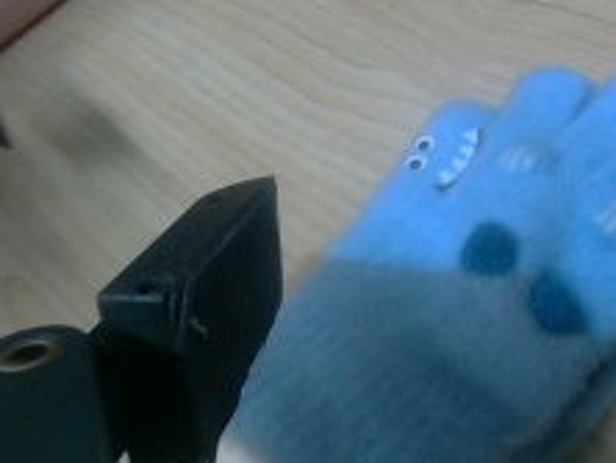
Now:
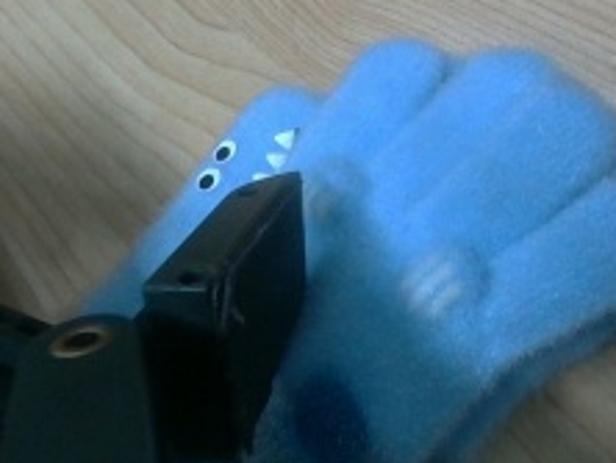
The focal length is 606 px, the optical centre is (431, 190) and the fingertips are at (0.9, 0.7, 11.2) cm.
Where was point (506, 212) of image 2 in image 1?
out of view
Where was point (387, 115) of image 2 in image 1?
[554, 116]
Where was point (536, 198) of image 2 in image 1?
out of view
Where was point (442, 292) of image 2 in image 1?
out of view
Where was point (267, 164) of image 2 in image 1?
[460, 153]
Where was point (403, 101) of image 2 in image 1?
[564, 107]
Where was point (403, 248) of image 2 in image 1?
[592, 196]
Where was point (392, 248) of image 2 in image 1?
[582, 197]
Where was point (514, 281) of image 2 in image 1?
out of view
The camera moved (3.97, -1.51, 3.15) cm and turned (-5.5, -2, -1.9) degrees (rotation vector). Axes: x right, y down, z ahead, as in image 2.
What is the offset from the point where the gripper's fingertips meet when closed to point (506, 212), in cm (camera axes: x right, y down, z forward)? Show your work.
Match in image 1: out of view, so can't triangulate
Estimated depth ≈ 8.7 cm
Right of the camera = (x - centre x) * depth / focal length = (506 - 431) * 8.7 / 606 = 1.1 cm
Down from the camera = (y - centre y) * depth / focal length = (212 - 190) * 8.7 / 606 = 0.3 cm
Offset = (right, down, depth) - fingertips = (1.1, 0.3, 8.7) - (0.9, 0.7, 11.2) = (0.2, -0.4, -2.5) cm
Is that point where the fingertips would close? maybe
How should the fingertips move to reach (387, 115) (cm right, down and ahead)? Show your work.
Match in image 1: (554, 116)
Lens distortion: small
Without the rotation = (554, 116) rotated by (5.5, 2, 1.9) degrees = (582, 60)
Shift in x = 582 - 387 = 195 px
Pixels from centre = 582 - 431 = 151 px
Depth = (focal length * move right - pixels from centre * move ahead) / shift = (606 * 3.97 - 151 * 3.15) / 195 = (2405.82 - 475.65) / 195 = 1930.17 / 195 = 9.9 cm
Right of the camera = (x - centre x) * depth / focal length = (387 - 431) * 9.9 / 606 = -0.7 cm
Down from the camera = (y - centre y) * depth / focal length = (115 - 190) * 9.9 / 606 = -1.2 cm
Offset = (right, down, depth) - fingertips = (-0.7, -1.2, 9.9) - (0.9, 0.7, 11.2) = (-1.6, -1.9, -1.3) cm
Is that point where the fingertips would close? no
